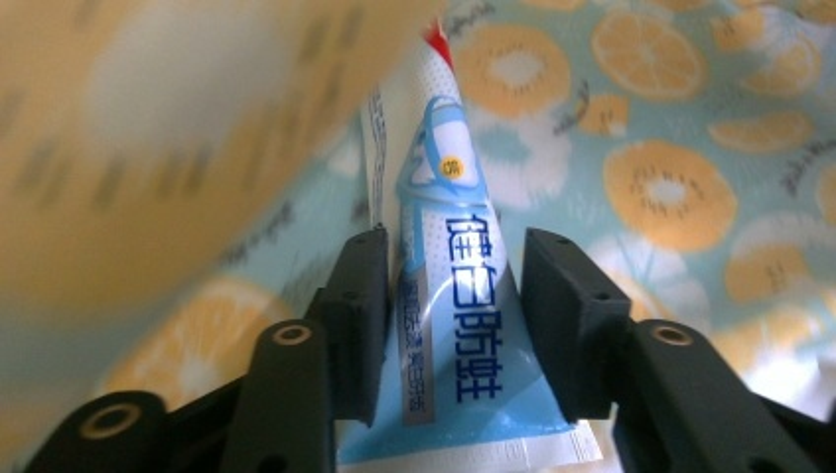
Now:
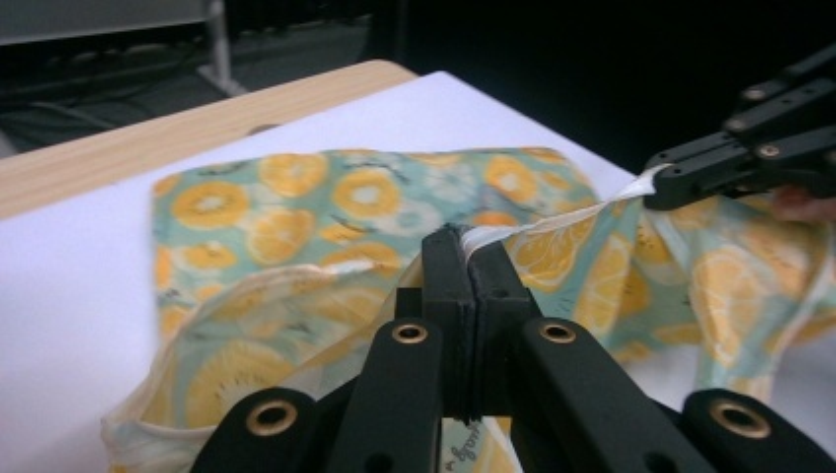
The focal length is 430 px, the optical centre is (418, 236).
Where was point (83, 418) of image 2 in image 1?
out of view
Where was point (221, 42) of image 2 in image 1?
out of view
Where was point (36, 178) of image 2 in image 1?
out of view
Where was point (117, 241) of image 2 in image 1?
out of view
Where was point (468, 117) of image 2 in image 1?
out of view
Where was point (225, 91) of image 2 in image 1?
out of view
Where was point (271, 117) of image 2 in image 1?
out of view
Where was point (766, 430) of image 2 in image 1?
on the gripper
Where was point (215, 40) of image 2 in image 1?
out of view
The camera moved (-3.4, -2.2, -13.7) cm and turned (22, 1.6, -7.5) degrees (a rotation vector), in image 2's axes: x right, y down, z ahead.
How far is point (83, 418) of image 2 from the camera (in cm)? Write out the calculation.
In image 1: out of view, so can't triangulate
Estimated depth ≈ 20.0 cm
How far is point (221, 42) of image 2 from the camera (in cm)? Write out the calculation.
In image 1: out of view, so can't triangulate
Estimated depth ≈ 159.5 cm
